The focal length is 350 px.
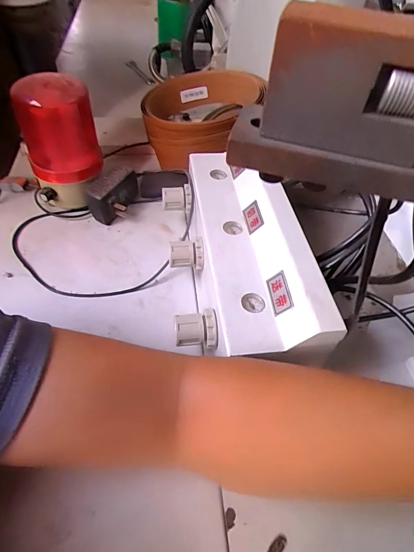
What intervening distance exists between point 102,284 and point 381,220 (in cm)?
31.5

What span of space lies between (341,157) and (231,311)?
0.196m

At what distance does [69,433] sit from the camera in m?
0.224

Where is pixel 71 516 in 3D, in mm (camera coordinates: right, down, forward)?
(-103, 183, 269)

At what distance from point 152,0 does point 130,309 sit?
1187 mm

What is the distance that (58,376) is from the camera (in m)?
0.227

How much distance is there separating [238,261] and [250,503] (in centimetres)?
20.7

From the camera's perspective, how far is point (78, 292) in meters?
0.411

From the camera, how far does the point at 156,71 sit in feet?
2.633

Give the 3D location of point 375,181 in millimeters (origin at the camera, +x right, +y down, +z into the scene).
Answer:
(65, -37, 137)

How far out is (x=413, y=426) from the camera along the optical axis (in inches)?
7.86

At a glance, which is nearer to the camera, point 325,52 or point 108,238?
point 325,52

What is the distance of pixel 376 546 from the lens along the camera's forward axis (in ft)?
0.893

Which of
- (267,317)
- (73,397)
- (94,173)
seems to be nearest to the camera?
(73,397)

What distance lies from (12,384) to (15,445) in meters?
0.039

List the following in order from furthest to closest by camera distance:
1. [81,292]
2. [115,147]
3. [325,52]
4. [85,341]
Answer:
[115,147], [81,292], [85,341], [325,52]

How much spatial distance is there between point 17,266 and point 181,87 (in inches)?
17.03

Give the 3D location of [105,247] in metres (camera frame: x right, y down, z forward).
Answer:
(-0.135, -0.038, 0.468)

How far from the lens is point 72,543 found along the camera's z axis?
26.3cm

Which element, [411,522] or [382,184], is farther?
[411,522]

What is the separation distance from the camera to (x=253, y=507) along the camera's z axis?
282 millimetres

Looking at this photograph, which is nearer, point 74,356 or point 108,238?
point 74,356

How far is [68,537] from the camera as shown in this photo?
26.4 centimetres
